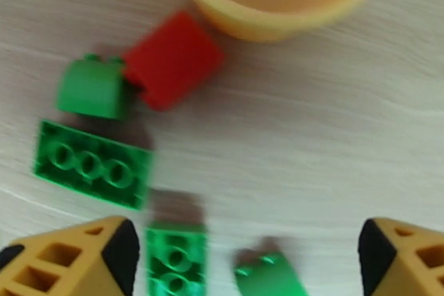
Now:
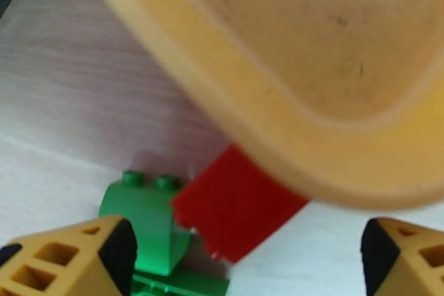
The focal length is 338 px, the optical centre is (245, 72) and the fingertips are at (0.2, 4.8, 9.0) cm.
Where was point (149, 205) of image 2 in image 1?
[100, 77]
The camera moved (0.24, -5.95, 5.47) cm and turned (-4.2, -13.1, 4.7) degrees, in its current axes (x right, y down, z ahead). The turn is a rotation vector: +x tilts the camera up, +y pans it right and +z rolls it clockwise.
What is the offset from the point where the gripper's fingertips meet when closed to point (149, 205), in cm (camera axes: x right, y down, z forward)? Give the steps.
Same point in image 1: (100, 77)
Lens distortion: too large to triangulate
Estimated depth ≈ 11.6 cm
Right of the camera ≈ -3.6 cm
Down from the camera ≈ 5.0 cm
Offset = (right, down, depth) - fingertips = (-3.6, 5.0, 11.6) - (0.2, 4.8, 9.0) = (-3.8, 0.2, 2.6) cm
Would the fingertips close on that exact spot? no
